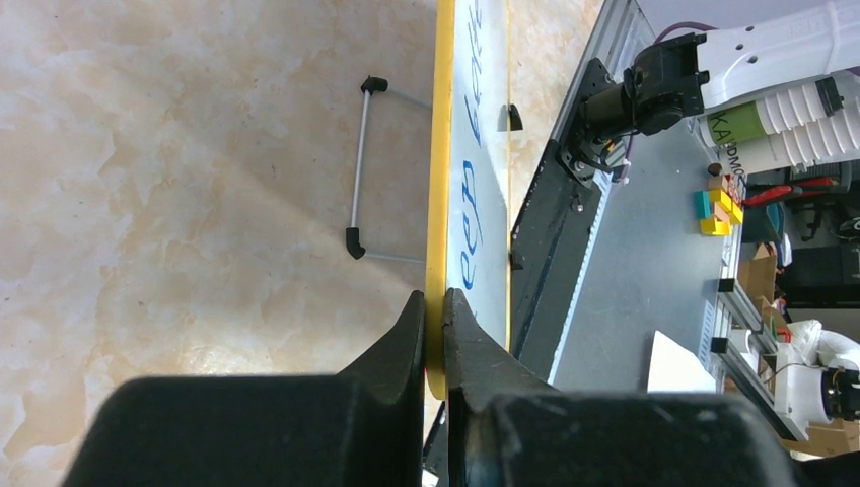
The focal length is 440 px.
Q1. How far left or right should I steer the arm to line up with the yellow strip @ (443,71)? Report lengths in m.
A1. right: 0.002 m

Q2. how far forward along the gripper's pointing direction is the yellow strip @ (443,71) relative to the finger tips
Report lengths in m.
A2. ~0.065 m

